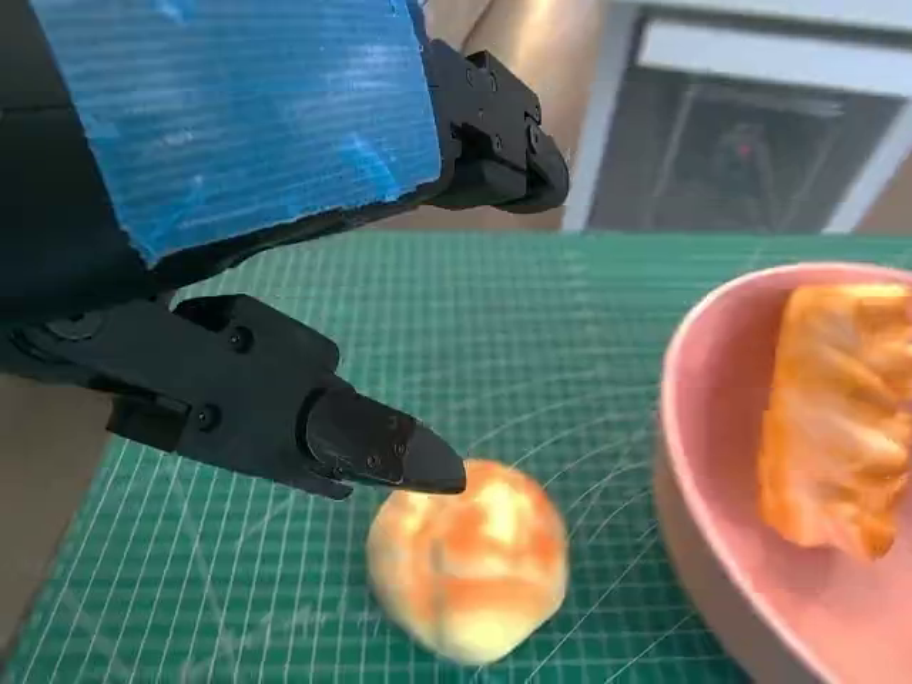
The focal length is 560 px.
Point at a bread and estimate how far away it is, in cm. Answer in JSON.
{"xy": [841, 413], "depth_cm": 21.6}
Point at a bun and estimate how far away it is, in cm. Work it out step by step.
Location: (469, 560)
Endpoints: (379, 604), (563, 527)
Apparent size = sqrt((563 - 379)**2 + (604 - 527)**2) = 199 px
Actual size ~ 7.8 cm
Distance = focal length * actual size / apparent size = 560 * 7.8 / 199 = 21.9 cm
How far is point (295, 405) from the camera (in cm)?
9.2
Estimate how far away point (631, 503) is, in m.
0.270
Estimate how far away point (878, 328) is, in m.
0.211
